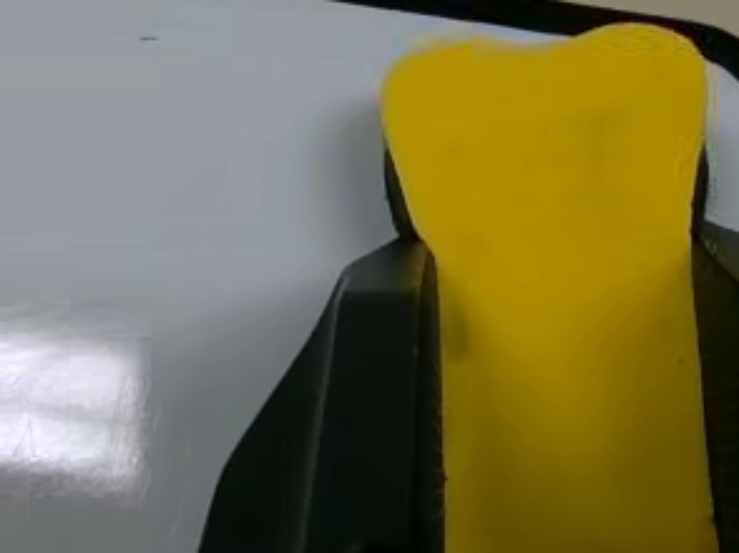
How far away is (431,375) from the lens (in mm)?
81

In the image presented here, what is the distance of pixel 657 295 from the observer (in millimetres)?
94

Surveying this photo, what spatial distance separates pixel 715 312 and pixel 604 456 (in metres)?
0.016

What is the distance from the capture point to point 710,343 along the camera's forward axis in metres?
0.089

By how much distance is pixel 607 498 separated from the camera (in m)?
0.088

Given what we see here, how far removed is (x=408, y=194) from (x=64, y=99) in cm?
4.5

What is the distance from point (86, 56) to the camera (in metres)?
0.122

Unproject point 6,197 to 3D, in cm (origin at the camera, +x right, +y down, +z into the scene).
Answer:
(-4.1, -0.9, 11.6)

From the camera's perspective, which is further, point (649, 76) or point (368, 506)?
point (649, 76)

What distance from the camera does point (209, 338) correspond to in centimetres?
11.1

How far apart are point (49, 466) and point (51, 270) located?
0.83 inches

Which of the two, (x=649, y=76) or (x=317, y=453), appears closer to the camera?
(x=317, y=453)

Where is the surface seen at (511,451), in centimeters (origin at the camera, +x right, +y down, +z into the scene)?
(1.3, 1.6, 9.1)

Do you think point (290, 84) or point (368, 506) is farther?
point (290, 84)

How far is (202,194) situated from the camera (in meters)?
0.116

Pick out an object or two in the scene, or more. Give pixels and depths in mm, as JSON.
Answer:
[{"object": "eraser", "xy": [561, 405], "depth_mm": 91}]

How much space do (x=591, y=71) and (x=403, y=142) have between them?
2.2 cm

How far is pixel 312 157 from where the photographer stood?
0.388 feet
